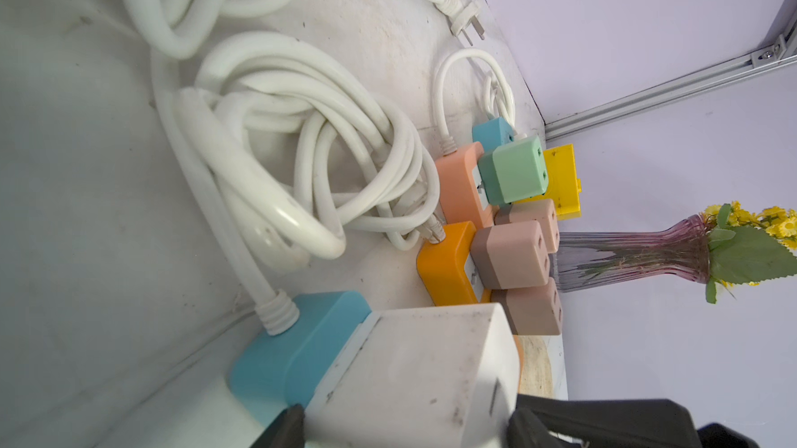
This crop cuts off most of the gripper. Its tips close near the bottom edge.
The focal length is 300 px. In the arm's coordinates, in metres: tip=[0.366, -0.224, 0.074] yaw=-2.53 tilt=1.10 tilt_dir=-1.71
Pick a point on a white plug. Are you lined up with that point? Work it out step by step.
White plug: at (405, 364)
Where the gripper would land, going straight down: (409, 426)
Offset right in the picture ≈ -0.008 m
Offset up in the picture ≈ 0.019 m
Picture right, in the arm's axes = (cos(yaw), sin(yaw)) = (cos(-2.53), sin(-2.53)) = (-0.819, -0.574)
Picture up, in the arm's axes = (-sin(yaw), cos(yaw)) = (0.574, -0.819)
Move = offset right × picture right + offset up × picture up = -0.008 × (-0.819, -0.574) + 0.019 × (0.574, -0.819) = (0.017, -0.011) m
Goal = tip + move = (0.366, -0.224) + (0.017, -0.011) = (0.383, -0.235) m
Distance to move = √(0.017² + (-0.011)²) = 0.02025 m
Lined up (within 0.02 m)? 0.02025 ≥ 0.02, so no
